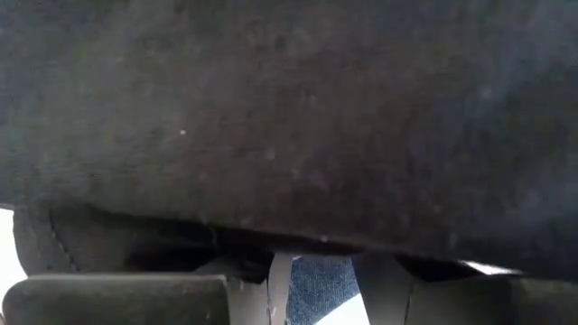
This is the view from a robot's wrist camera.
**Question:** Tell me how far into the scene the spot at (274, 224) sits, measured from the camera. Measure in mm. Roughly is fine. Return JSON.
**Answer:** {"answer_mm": 66}

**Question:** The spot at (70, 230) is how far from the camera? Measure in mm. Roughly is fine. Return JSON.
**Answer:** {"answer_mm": 69}

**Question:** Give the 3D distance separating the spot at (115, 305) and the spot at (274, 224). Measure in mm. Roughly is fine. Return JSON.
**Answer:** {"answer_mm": 36}

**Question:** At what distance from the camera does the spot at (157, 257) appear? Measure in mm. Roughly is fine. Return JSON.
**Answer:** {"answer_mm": 68}

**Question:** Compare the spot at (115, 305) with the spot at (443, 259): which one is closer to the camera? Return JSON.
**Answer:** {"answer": "spot at (115, 305)"}

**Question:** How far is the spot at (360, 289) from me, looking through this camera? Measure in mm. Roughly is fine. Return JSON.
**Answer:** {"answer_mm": 89}

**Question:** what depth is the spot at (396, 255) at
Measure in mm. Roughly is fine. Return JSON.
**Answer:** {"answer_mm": 67}

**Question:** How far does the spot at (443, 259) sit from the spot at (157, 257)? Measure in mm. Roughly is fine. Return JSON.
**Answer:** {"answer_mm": 65}

